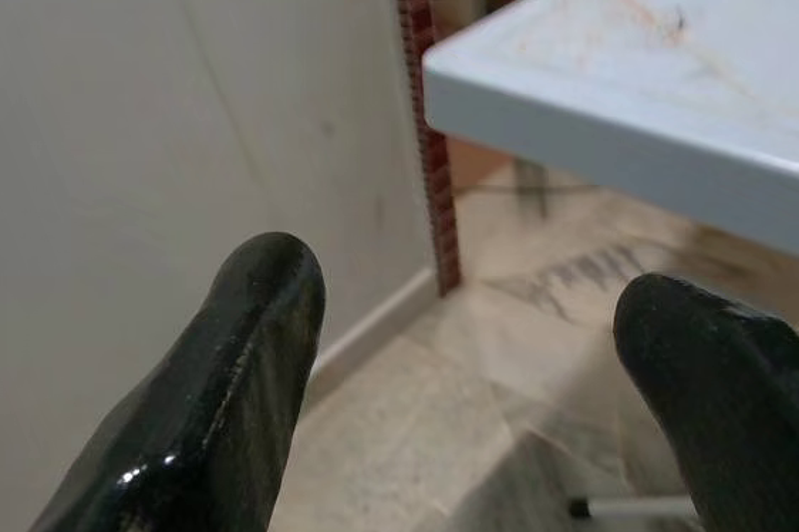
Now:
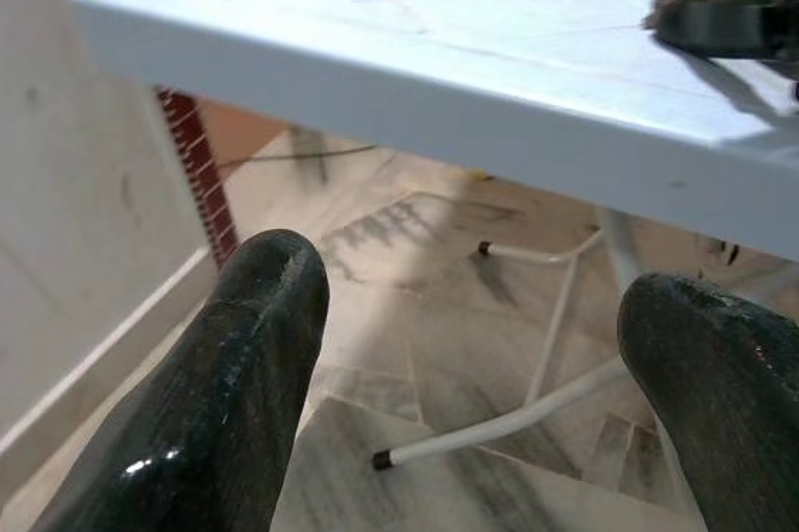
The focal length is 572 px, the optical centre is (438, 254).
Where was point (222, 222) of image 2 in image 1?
[449, 246]
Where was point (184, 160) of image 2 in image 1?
[427, 187]
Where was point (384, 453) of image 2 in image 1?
[582, 501]
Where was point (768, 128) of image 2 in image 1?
out of view
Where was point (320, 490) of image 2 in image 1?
[514, 522]
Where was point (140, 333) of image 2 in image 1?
[369, 337]
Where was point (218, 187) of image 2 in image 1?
[449, 213]
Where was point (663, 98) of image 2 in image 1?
out of view
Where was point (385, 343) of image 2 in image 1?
[593, 388]
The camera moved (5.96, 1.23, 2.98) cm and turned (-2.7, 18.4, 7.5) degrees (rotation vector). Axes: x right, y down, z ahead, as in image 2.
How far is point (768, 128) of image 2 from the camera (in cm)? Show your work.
Same point in image 1: out of view, so can't triangulate
Estimated depth ≈ 21.1 cm
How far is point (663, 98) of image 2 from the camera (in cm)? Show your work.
Same point in image 1: out of view, so can't triangulate
Estimated depth ≈ 22.6 cm
